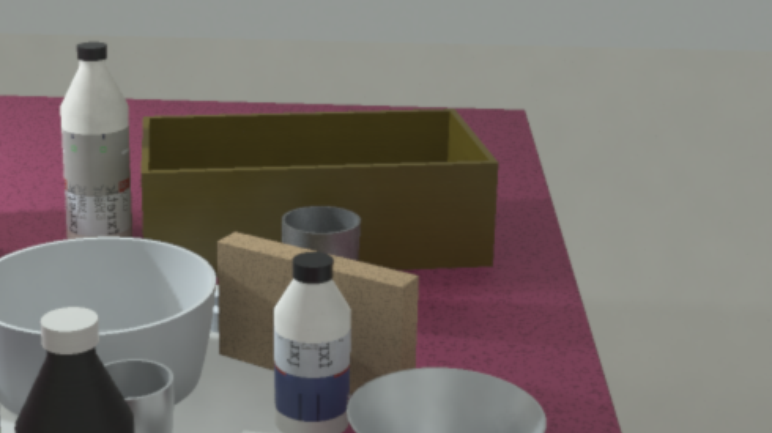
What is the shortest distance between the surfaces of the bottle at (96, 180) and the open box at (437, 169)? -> 0.5 inches
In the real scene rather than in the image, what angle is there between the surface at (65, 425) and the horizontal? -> 64°
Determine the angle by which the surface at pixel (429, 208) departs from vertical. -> 0°
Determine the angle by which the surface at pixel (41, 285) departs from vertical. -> 9°
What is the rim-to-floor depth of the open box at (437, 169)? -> 4.0 inches
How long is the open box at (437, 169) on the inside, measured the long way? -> 12.9 inches
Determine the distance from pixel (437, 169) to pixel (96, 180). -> 13.3 inches
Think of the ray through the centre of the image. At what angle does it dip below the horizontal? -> 20°
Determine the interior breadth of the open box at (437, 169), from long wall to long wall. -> 7.0 inches
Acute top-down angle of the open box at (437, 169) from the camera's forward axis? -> 80°
